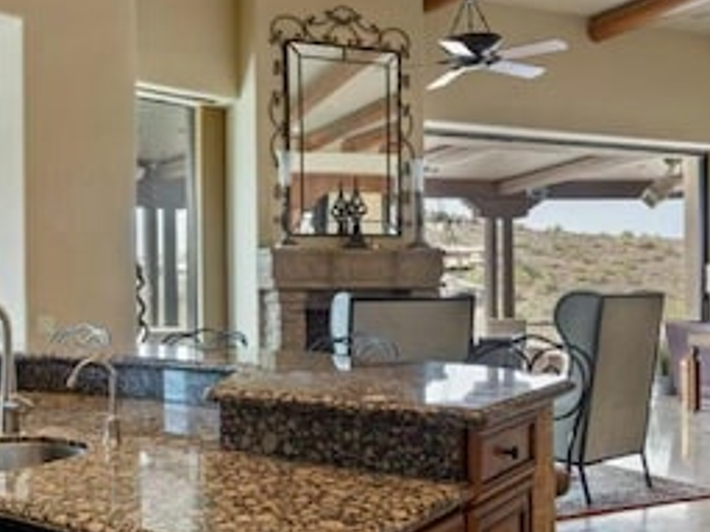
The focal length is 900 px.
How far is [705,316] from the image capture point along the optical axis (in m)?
10.5

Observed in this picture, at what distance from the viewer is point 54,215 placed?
4.68m

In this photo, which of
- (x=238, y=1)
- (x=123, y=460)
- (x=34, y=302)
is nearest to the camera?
(x=123, y=460)

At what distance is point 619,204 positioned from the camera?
1307 centimetres

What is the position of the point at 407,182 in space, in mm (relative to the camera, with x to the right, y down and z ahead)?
(388, -660, 7281)

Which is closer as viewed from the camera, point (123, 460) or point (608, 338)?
point (123, 460)

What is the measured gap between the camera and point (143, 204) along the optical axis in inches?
270

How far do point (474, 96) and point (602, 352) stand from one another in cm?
373

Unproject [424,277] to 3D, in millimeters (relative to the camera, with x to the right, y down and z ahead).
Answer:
(507, 93, 7081)

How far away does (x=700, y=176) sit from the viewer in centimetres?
1036

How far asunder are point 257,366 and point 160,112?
179 inches

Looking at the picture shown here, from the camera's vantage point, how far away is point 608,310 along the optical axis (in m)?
5.21

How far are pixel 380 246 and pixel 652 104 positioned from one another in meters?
3.94

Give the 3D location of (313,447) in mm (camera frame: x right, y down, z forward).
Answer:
(-105, 426, 2098)

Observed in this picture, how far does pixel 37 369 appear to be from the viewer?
3.32m

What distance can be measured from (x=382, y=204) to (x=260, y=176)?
1041 millimetres

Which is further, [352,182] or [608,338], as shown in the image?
[352,182]

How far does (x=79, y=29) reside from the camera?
487 cm

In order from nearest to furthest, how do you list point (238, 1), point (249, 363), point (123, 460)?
1. point (123, 460)
2. point (249, 363)
3. point (238, 1)

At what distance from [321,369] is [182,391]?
0.57 meters

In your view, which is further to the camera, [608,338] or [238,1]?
[238,1]

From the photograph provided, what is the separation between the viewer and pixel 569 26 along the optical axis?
898 cm

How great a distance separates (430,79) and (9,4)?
13.2 ft
